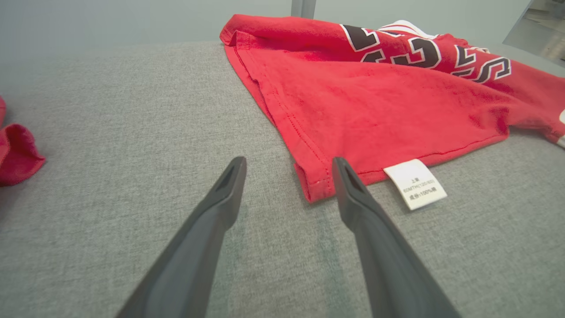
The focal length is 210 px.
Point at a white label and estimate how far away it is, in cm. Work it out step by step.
Position in the image: (414, 183)
Opposite edges: (402, 162), (429, 203)
Size in pixels = √((429 - 402)² + (203 - 162)²) = 49 px
True size ≈ 3.0 cm
Depth = focal length × true size / size in pixels = 210 × 3.0 / 49 = 12.9 cm
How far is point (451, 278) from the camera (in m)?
0.111
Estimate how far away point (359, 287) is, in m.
0.105
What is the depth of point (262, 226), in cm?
11.9
